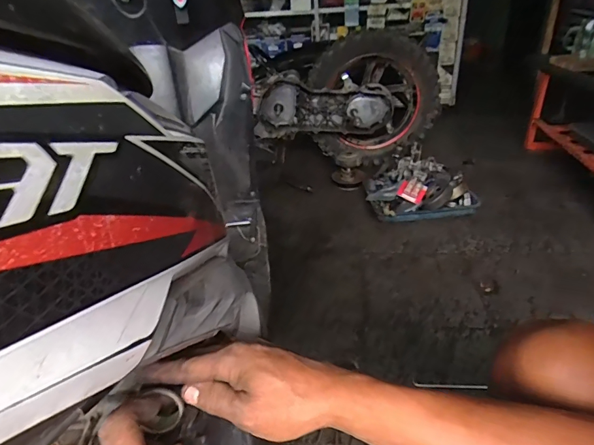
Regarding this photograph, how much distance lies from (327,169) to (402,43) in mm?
500

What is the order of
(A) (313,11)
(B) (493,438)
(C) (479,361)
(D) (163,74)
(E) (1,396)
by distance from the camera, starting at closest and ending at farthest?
1. (E) (1,396)
2. (B) (493,438)
3. (D) (163,74)
4. (C) (479,361)
5. (A) (313,11)

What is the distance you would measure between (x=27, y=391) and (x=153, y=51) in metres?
0.715

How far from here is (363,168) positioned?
1.561 meters

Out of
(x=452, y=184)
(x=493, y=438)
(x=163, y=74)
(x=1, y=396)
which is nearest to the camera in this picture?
(x=1, y=396)

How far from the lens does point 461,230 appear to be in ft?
4.009

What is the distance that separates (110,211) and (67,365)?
56 mm

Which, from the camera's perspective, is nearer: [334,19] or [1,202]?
[1,202]

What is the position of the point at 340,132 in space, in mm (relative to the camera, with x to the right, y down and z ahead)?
(160, -328, 1486)

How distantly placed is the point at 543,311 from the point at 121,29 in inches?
41.61

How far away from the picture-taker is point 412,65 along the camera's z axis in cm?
135.1

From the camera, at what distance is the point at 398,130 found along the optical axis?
1549 mm

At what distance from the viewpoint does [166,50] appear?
0.729 meters

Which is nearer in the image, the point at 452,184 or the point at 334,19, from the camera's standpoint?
the point at 452,184

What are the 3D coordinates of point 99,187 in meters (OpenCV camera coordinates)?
(-0.071, -0.013, 0.149)

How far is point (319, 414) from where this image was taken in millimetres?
298

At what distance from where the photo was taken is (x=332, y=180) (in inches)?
59.48

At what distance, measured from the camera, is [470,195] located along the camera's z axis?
49.64 inches

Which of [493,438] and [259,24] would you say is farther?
[259,24]

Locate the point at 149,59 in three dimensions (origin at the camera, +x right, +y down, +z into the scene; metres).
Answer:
(-0.256, -0.286, 0.723)

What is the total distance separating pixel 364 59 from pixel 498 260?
756mm

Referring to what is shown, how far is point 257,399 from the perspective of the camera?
0.982 ft

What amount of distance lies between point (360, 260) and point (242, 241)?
499 millimetres
